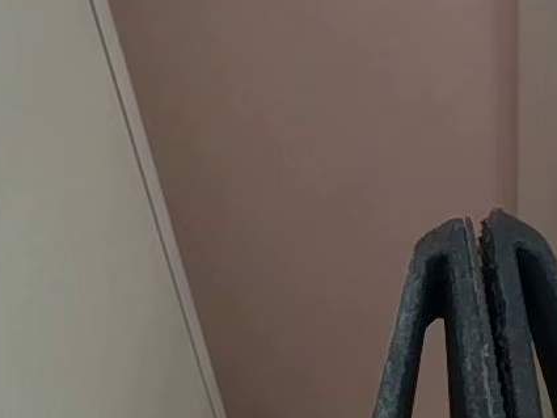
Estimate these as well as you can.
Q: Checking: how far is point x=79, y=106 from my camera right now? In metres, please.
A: 0.434
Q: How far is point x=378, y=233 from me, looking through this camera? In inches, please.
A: 25.8
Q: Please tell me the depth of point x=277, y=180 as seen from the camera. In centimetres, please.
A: 64.7
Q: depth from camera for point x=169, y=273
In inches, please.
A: 21.4
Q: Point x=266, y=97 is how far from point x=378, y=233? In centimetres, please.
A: 13.5
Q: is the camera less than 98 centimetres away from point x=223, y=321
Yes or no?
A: Yes.
